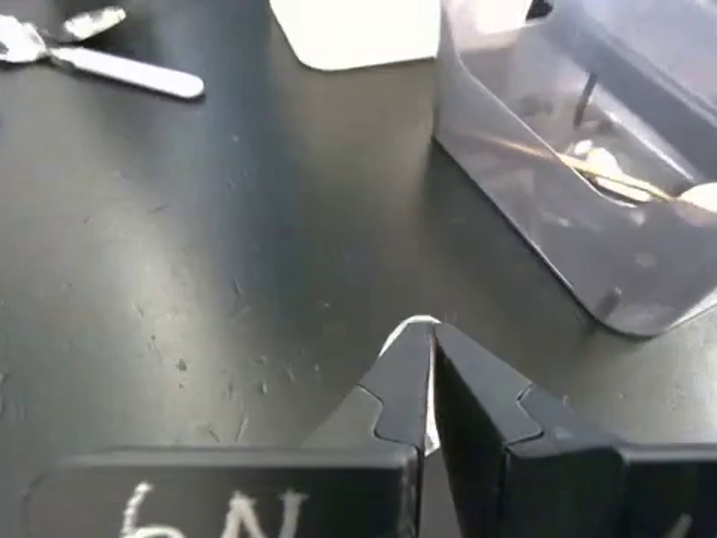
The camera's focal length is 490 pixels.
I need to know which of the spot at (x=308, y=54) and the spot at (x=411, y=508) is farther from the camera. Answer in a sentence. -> The spot at (x=308, y=54) is the more distant one.
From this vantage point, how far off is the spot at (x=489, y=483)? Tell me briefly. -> Somewhere near 6.8 centimeters.
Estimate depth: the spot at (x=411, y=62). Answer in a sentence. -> I'd say 35.2 centimeters.
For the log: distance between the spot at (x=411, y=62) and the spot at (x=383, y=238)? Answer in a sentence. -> They're about 17.6 centimeters apart.
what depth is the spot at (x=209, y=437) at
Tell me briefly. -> Close to 18.1 centimeters.
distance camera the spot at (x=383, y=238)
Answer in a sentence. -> The depth is 24.4 centimeters.
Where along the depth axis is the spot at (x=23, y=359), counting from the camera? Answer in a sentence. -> The spot at (x=23, y=359) sits about 19.9 centimeters away.
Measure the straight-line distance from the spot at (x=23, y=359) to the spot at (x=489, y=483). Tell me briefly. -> Straight line: 19.9 centimeters.
